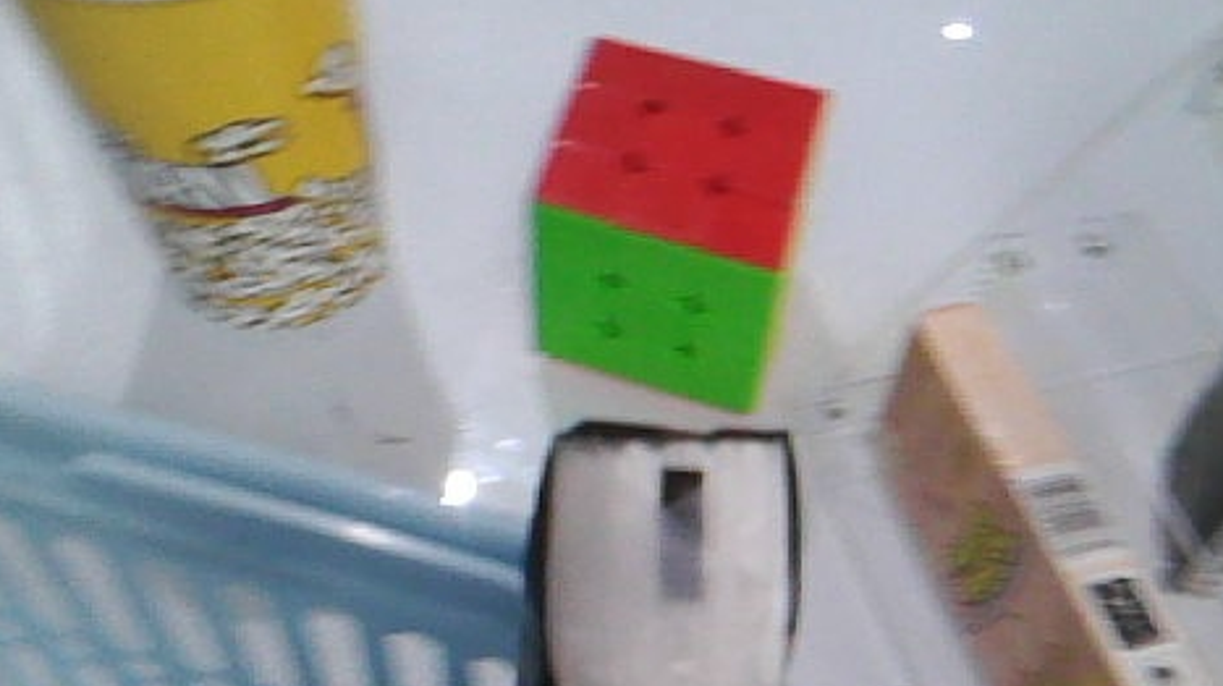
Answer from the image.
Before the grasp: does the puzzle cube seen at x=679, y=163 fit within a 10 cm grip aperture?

Yes.

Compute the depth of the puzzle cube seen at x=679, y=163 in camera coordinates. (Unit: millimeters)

Close to 437 mm.

